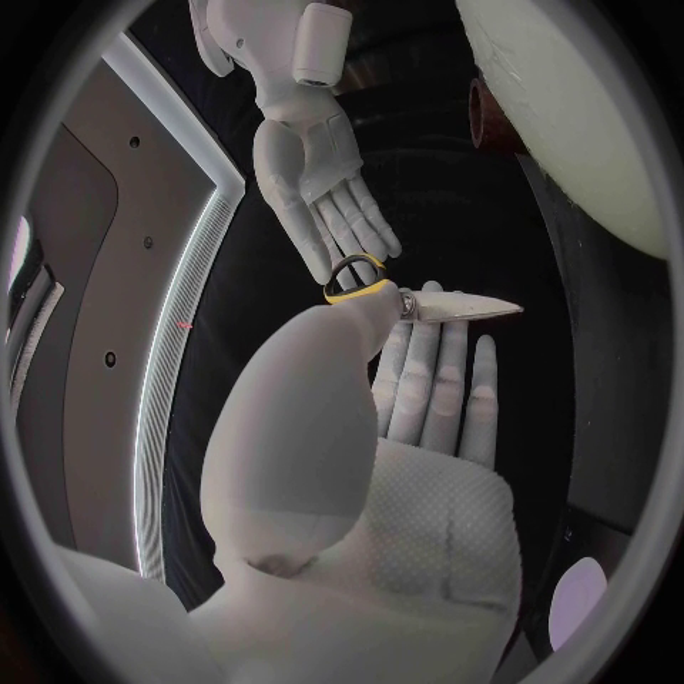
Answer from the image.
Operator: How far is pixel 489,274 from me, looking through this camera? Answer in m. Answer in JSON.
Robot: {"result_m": 0.456}
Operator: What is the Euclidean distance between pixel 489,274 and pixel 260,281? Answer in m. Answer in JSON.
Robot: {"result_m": 0.972}
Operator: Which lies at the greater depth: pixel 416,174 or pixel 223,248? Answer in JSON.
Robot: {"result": "pixel 223,248"}
